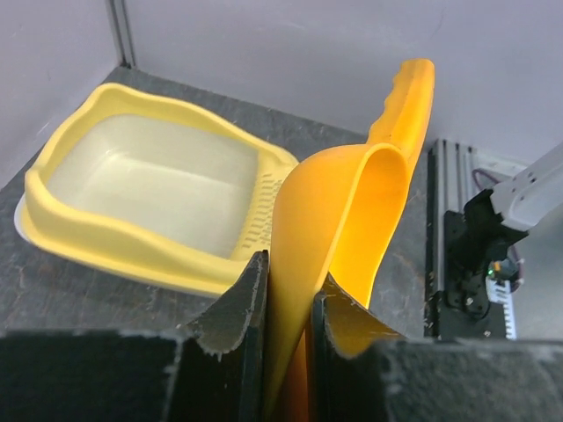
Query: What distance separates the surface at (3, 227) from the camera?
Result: 58.1 cm.
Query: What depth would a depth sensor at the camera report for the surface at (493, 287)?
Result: 63.7 cm.
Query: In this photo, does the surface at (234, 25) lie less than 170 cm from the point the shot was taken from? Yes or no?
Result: Yes.
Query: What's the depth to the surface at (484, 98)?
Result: 74.9 cm.
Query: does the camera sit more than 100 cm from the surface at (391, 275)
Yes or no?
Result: No.
